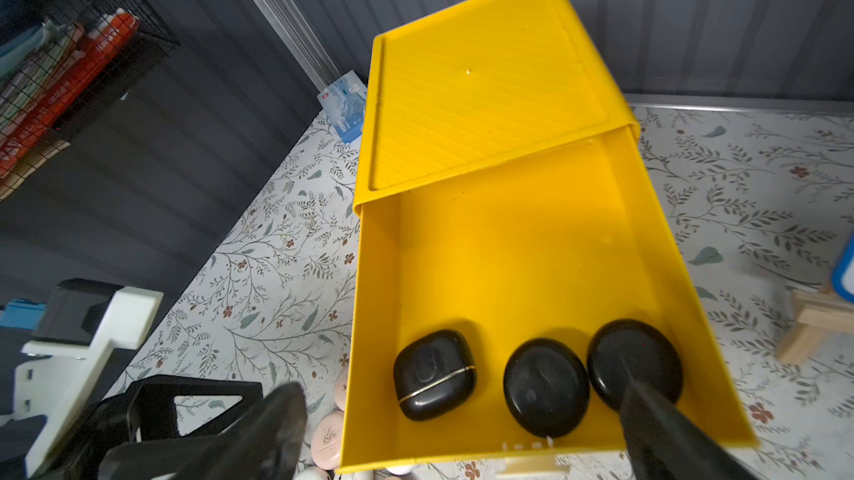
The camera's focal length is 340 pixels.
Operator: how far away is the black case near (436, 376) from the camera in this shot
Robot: In camera coordinates, the black case near (436, 376) has a depth of 20.7 centimeters.
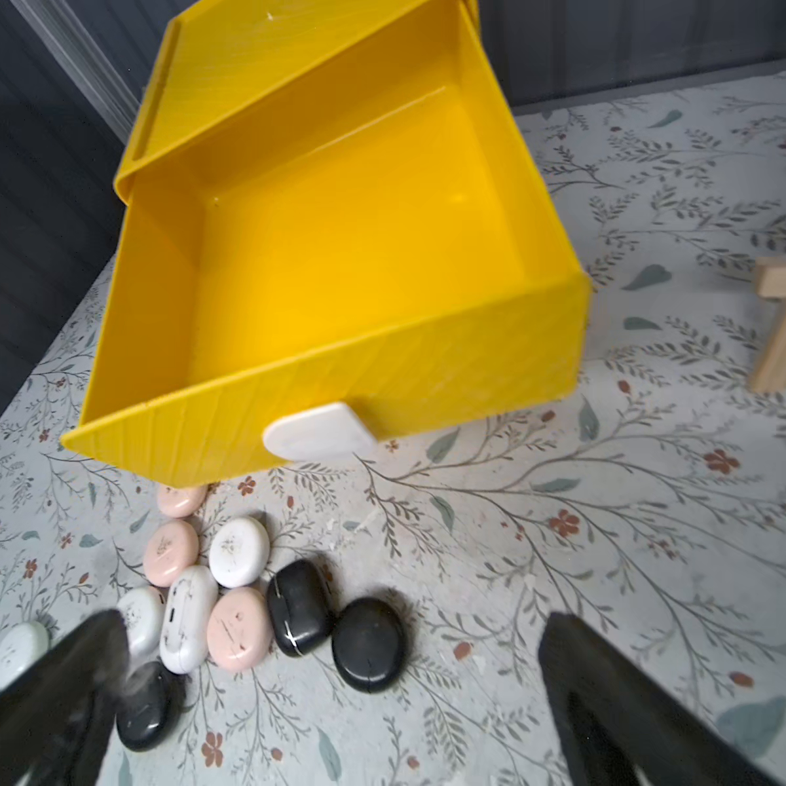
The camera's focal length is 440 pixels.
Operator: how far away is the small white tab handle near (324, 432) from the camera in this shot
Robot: In camera coordinates, the small white tab handle near (324, 432) has a depth of 15.5 centimeters.
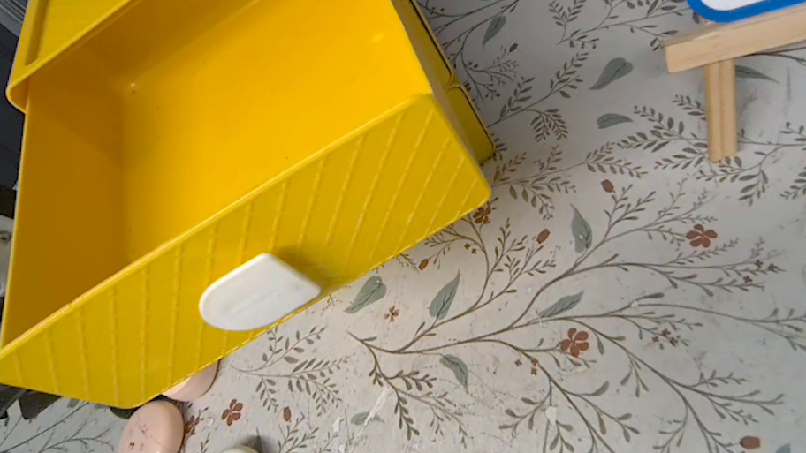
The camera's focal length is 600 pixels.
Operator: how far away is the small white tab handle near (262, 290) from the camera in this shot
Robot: In camera coordinates, the small white tab handle near (262, 290) has a depth of 21.4 centimeters.
